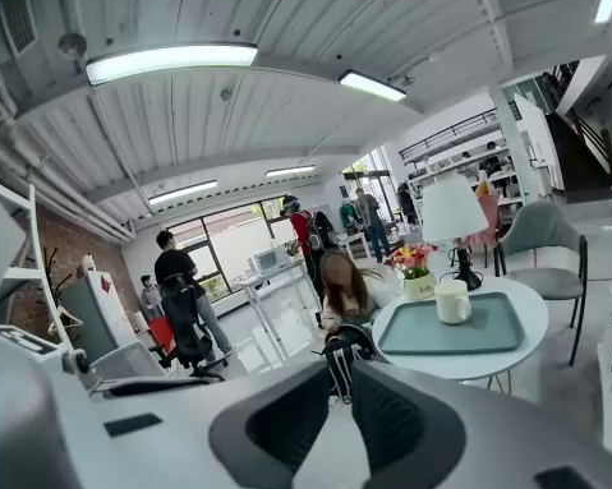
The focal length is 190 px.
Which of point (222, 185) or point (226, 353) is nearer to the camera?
point (226, 353)

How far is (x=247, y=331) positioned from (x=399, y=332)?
3.10 meters

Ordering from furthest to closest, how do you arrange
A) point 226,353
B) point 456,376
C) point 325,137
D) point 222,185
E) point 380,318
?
point 222,185
point 325,137
point 226,353
point 380,318
point 456,376

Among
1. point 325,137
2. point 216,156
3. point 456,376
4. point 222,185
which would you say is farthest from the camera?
point 222,185

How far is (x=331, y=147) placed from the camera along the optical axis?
428.1 cm

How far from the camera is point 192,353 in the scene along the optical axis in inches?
64.33

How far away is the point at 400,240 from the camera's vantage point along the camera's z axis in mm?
4526

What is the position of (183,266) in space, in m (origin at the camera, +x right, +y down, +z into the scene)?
(-1.389, 0.216, 2.046)

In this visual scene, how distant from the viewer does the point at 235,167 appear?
3737mm

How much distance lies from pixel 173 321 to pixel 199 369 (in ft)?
2.09

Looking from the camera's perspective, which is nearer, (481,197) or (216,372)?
(481,197)

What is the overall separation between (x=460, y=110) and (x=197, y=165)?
547.3 cm

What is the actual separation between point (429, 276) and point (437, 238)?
159mm

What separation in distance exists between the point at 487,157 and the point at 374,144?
2561 mm

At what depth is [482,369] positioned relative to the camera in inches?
8.46

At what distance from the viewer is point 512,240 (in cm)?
74.9

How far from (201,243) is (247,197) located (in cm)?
162.6

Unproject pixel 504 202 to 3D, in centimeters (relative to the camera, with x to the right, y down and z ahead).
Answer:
(327.6, -83.3, 225.2)

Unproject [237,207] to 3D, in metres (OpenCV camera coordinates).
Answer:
(-1.778, -0.962, 4.958)

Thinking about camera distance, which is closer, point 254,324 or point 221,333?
point 221,333

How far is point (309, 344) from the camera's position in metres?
2.06

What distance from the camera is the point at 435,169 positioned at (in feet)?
9.89

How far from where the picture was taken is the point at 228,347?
89.92 inches
